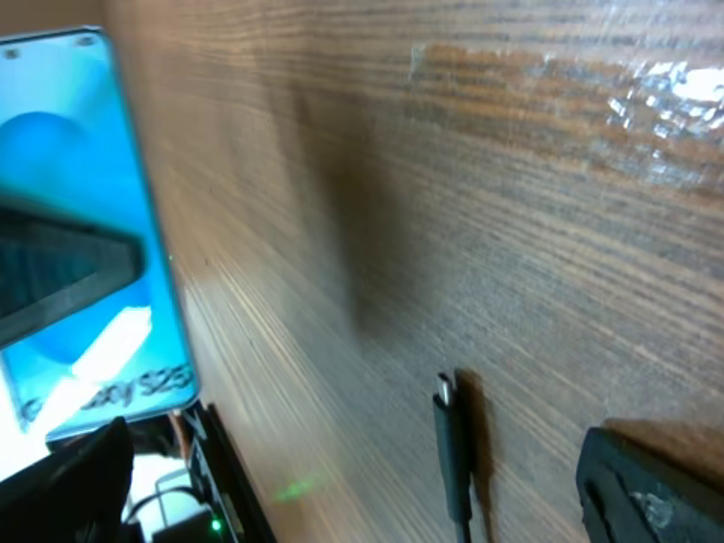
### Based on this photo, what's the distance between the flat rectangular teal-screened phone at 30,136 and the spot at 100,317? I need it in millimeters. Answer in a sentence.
A straight line from the flat rectangular teal-screened phone at 30,136 to the spot at 100,317 would be 68 mm long.

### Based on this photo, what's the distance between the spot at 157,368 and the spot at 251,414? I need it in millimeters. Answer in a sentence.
A straight line from the spot at 157,368 to the spot at 251,414 would be 193 mm long.

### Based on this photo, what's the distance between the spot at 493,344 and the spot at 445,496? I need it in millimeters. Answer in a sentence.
A straight line from the spot at 493,344 to the spot at 445,496 would be 62 mm long.

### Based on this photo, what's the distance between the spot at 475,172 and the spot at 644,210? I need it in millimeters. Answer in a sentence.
A straight line from the spot at 475,172 to the spot at 644,210 would be 39 mm long.

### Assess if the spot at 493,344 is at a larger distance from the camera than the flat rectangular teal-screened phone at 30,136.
no

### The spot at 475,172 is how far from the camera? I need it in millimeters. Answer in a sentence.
The distance between the camera and the spot at 475,172 comes out to 109 mm.

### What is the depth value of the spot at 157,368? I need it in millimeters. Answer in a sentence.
Judging by eye, the spot at 157,368 is 186 mm from the camera.

